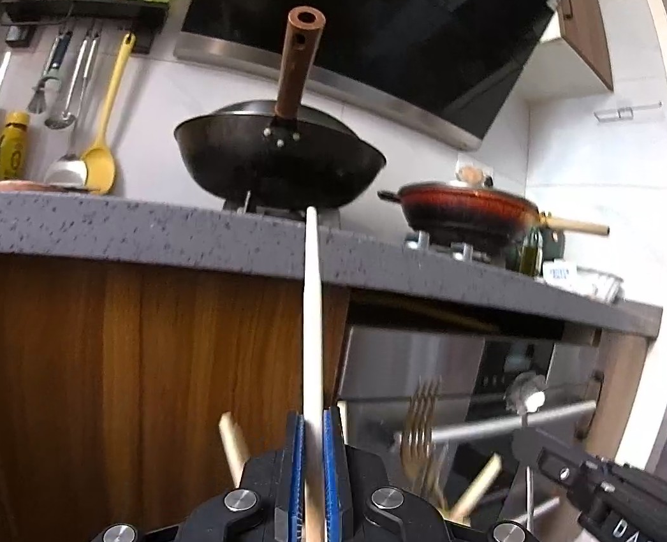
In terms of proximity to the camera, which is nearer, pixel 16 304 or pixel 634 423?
pixel 16 304

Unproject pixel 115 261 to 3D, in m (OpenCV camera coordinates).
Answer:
(-0.166, -0.012, 0.268)

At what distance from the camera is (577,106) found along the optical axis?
1145mm

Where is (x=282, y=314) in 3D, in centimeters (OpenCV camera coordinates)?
(-4.4, 3.8, 33.8)

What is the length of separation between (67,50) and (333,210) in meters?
0.688

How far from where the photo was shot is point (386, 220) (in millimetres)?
1076

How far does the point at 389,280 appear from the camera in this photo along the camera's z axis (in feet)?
1.160

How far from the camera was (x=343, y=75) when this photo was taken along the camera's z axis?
0.899 metres

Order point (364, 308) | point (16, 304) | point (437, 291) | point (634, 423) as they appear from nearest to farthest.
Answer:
point (16, 304) → point (437, 291) → point (364, 308) → point (634, 423)

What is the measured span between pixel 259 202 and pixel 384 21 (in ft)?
2.011

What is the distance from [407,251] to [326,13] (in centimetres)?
72.9

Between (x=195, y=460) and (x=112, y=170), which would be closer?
(x=195, y=460)

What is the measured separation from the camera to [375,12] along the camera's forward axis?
80.2cm

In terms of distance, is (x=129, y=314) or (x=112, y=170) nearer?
(x=129, y=314)

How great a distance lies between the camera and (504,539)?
0.189 feet

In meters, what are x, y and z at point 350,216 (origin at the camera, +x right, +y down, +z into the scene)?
(0.044, -0.143, 1.022)

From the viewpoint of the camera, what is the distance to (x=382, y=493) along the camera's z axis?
0.243 ft

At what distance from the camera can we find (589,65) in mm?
924

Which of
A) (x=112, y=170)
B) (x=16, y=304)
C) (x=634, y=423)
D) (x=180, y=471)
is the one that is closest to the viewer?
(x=16, y=304)

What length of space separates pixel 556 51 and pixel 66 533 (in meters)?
1.501

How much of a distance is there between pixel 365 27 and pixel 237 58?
0.311 m

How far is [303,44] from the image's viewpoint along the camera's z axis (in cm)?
31.8

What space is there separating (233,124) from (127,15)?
0.504 meters
